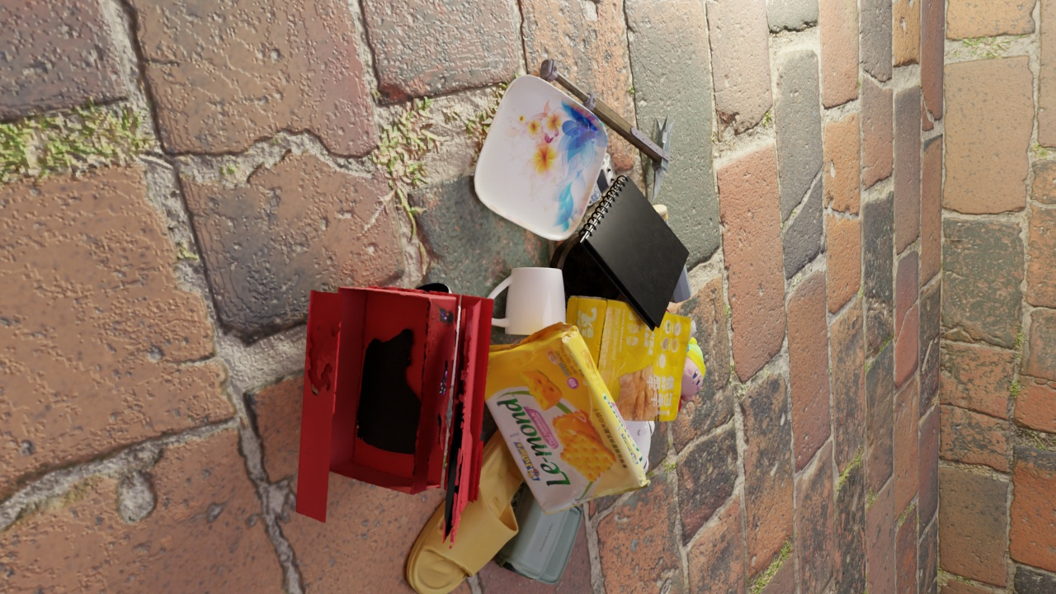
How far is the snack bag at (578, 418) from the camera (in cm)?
96.4
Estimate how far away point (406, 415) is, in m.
0.688
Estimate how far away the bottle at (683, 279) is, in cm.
125.2
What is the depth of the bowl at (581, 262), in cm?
109.6
